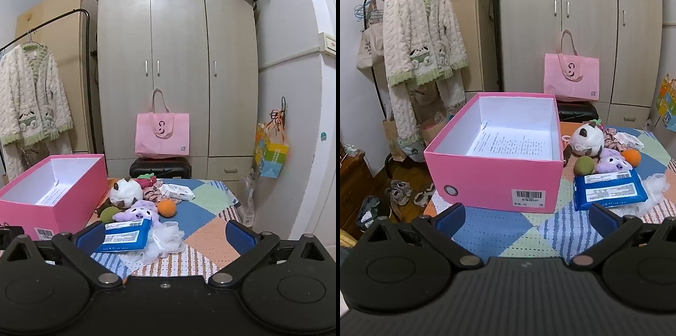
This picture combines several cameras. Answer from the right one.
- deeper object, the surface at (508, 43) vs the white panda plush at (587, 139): the surface at (508, 43)
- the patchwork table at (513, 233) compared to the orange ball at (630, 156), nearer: the patchwork table
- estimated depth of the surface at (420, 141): 118 centimetres
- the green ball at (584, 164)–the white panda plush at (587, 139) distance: 7 centimetres
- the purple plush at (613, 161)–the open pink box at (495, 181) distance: 24 centimetres
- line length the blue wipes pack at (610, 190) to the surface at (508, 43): 101 centimetres
